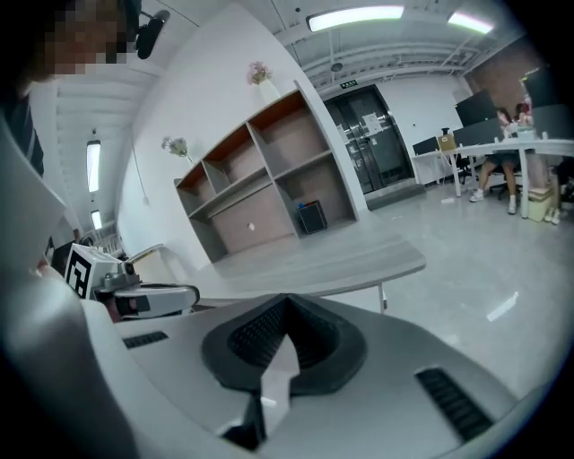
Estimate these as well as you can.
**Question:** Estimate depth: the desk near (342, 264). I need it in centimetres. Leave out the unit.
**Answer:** 27.1

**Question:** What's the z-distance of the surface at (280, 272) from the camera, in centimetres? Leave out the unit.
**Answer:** 35.0

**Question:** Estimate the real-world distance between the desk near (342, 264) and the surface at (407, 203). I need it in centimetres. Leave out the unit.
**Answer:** 258.8

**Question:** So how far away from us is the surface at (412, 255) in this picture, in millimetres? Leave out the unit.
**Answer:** 190

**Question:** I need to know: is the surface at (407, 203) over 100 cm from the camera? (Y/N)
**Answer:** Y.

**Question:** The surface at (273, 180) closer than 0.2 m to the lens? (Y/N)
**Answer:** N.

